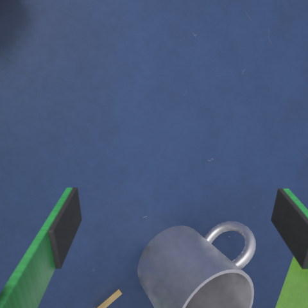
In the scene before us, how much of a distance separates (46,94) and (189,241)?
18.2 centimetres

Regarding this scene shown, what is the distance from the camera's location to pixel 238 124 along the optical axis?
0.922 feet

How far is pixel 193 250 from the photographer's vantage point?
0.763 ft

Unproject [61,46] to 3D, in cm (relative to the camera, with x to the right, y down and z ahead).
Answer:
(-6.9, -8.1, 19.1)

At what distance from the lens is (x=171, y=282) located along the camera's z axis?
0.215 m

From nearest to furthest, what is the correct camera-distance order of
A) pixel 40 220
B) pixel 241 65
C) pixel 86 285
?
pixel 40 220, pixel 86 285, pixel 241 65

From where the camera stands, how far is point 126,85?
0.218 metres

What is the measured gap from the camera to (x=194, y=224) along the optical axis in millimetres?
286

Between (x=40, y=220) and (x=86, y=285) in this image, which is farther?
(x=86, y=285)

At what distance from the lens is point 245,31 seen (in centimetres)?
25.8

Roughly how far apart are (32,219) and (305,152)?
0.341 m

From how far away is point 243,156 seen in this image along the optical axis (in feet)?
0.969

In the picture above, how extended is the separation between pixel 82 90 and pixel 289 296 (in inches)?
102.61

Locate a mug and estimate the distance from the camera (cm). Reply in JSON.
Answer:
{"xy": [193, 266], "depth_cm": 21.5}

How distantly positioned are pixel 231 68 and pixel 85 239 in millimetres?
221

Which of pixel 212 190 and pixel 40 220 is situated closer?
pixel 40 220

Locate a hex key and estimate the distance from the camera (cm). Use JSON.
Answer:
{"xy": [110, 299], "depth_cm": 25.4}

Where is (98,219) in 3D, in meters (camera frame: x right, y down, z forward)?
(-0.052, 0.061, 0.234)

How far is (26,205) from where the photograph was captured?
20.5cm
